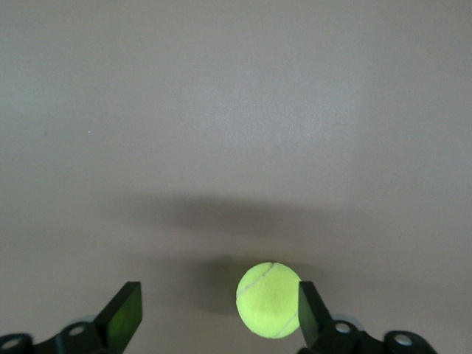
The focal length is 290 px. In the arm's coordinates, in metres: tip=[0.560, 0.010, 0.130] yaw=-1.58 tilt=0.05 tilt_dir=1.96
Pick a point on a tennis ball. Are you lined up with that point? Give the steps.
Tennis ball: at (268, 287)
Where the gripper would land: (234, 227)
Gap right in the image ~ 0.031 m
Gap up in the image ~ -0.043 m
Image right, in the arm's axes = (cos(yaw), sin(yaw)) = (cos(-1.58), sin(-1.58)) = (-0.009, -1.000)
Image up, in the arm's axes = (-sin(yaw), cos(yaw)) = (1.000, -0.009)
Move = gap right * image right + gap up * image up = 0.031 * (-0.009, -1.000) + (-0.043) * (1.000, -0.009) = (-0.043, -0.031) m
New position = tip + move = (0.560, 0.010) + (-0.043, -0.031) = (0.517, -0.021) m
Distance to move = sqrt((-0.043)**2 + (-0.031)**2) = 0.053 m
Lined up (within 0.02 m)? 0.053 >= 0.02, so no
